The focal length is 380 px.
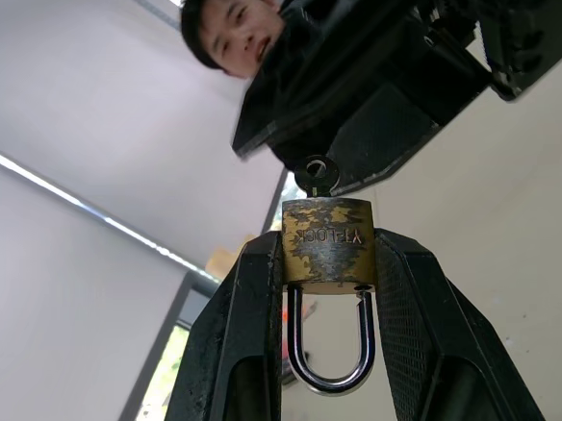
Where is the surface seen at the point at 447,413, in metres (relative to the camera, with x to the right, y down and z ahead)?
(0.027, 0.033, 0.061)

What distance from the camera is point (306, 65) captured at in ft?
0.282

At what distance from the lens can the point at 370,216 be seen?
98 millimetres

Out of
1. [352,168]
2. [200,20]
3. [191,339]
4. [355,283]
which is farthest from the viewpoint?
[200,20]

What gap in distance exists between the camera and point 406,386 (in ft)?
0.229

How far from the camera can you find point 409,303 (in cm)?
6.9

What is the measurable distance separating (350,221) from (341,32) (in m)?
0.043

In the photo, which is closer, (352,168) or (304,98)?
(304,98)

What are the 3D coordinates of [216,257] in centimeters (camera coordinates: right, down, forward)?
(-12.3, 8.9, 72.5)

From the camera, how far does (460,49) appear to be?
10.9 cm

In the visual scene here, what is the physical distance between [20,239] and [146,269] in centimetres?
29.8

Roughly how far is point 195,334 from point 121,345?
0.949 meters

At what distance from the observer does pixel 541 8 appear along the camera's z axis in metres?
0.076

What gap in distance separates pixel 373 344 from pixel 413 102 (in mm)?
73

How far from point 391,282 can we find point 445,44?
0.232 feet

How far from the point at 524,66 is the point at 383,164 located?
49 mm

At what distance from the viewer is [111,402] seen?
816 millimetres

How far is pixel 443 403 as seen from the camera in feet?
0.199

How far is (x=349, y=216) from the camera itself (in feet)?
0.311

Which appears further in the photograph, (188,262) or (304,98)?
(188,262)

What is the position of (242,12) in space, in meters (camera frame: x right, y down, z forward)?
(-0.083, -0.423, 0.811)

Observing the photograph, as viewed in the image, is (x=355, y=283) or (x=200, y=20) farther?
(x=200, y=20)

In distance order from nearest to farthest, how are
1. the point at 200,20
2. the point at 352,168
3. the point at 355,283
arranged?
1. the point at 355,283
2. the point at 352,168
3. the point at 200,20
